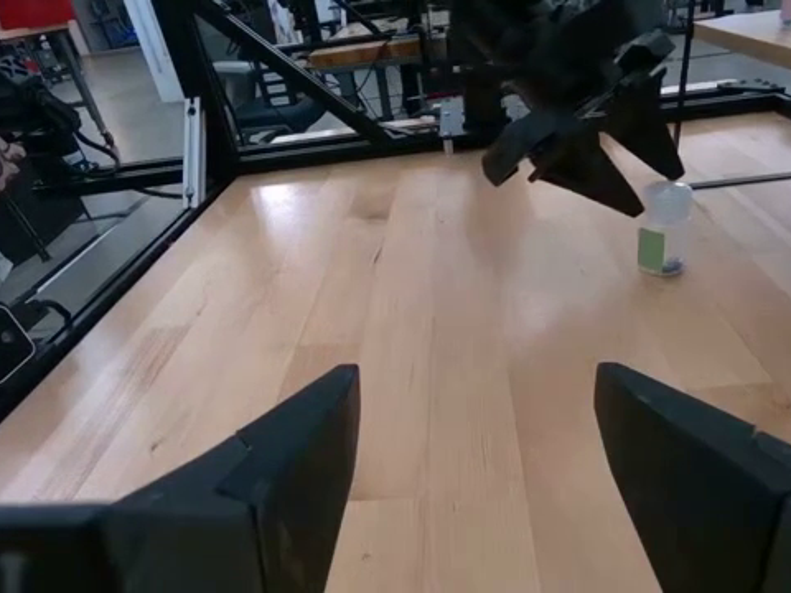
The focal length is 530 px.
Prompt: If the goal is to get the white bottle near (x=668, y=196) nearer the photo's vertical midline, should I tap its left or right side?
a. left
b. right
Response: b. right

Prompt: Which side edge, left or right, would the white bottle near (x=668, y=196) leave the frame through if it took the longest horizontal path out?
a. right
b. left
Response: b. left

